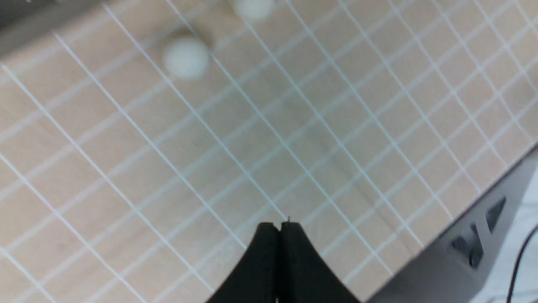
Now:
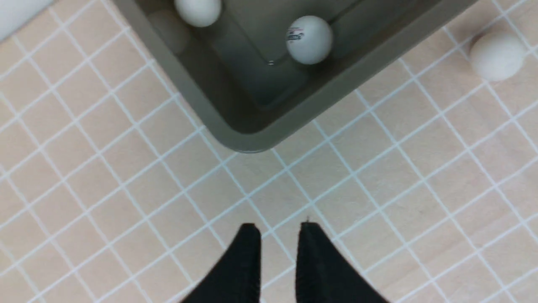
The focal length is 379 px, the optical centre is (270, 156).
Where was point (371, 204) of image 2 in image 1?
[150, 153]
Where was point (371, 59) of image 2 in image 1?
out of view
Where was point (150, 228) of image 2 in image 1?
out of view
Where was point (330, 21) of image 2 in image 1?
out of view
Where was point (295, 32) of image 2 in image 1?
out of view
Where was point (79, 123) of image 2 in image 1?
out of view
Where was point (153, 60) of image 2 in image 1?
out of view
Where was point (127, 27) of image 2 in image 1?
out of view
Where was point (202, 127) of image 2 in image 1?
out of view
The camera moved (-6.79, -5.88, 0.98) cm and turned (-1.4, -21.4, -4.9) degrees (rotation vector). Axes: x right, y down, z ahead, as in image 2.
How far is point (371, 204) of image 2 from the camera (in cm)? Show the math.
Match in image 1: (150, 153)
Lens distortion: small
With the camera's turn undone = (150, 153) rotated by (1.4, 21.4, 4.9) degrees = (296, 140)
Parallax in x = 296 − 371 = -75 px
Pixels from centre = 296 − 270 = 26 px
Depth = (focal length × move right − pixels from centre × move ahead) ÷ parallax = (379 × (-6.79) − 26 × 0.98) ÷ (-75) = (-2573.41 − 25.48) ÷ (-75) = -2598.89 ÷ (-75) = 34.7 cm
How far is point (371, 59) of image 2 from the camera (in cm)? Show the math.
Match in image 1: out of view, so can't triangulate
Depth ≈ 25.7 cm
